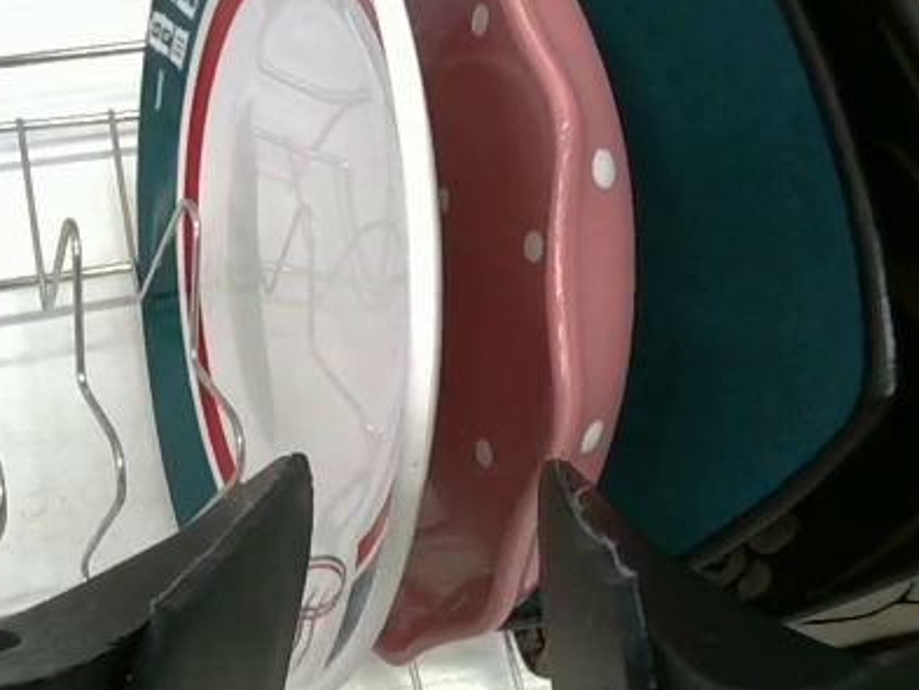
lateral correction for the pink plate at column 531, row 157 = Right
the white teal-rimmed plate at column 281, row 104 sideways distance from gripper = Left 1.5 inches
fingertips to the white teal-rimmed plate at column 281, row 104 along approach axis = 4.2 inches
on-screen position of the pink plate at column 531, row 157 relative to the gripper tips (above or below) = Above
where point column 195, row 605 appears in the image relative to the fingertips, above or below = Below
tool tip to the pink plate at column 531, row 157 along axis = 1.8 inches
